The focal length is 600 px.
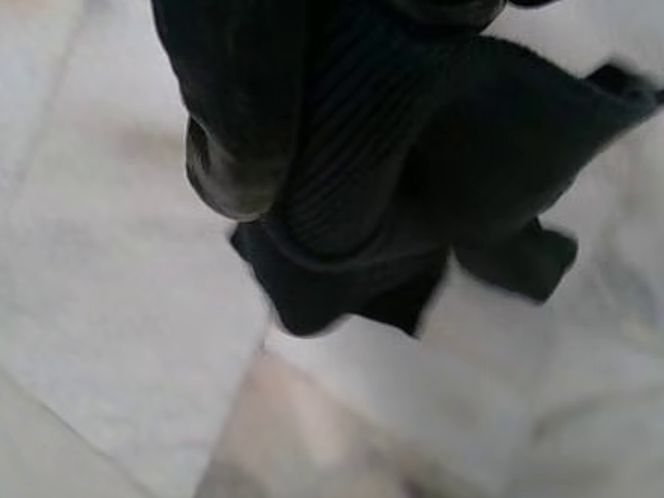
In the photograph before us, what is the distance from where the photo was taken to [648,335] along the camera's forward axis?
22.20 inches

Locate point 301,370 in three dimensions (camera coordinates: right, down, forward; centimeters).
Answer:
(-3.1, 11.9, 59.5)

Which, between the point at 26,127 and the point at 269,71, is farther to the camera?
the point at 26,127

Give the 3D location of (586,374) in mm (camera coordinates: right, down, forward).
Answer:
(234, 116, 579)

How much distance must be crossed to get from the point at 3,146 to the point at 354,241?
600 millimetres

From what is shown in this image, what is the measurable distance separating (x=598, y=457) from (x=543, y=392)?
77 millimetres

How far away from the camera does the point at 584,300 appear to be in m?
0.57

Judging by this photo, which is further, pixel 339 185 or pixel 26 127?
pixel 26 127

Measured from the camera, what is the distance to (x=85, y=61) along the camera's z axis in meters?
0.56

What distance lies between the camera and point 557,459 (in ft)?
1.93

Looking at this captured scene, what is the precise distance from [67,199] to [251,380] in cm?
26.0

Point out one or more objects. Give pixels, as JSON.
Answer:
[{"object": "dark garment", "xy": [472, 162]}]

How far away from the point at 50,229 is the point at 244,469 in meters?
0.32

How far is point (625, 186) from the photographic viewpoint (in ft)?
1.80

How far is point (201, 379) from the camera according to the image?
602 mm

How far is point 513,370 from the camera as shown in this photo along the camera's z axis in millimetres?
586

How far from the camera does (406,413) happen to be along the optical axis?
0.59m
